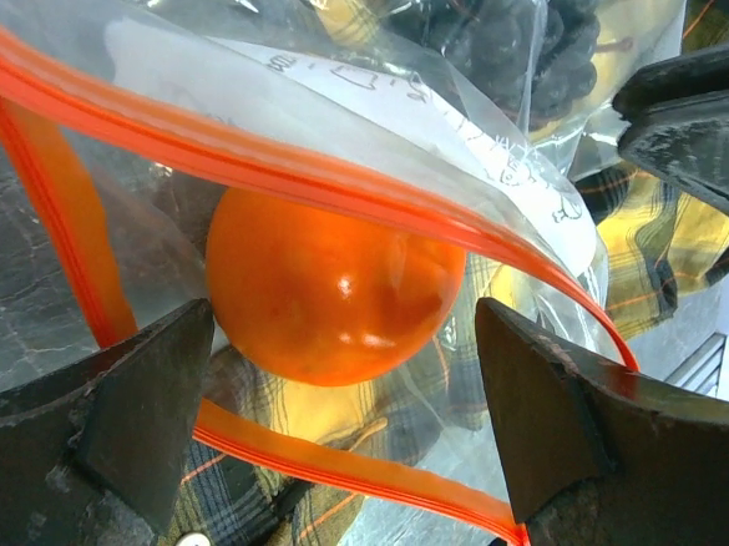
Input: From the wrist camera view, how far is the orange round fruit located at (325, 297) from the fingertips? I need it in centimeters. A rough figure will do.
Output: 3
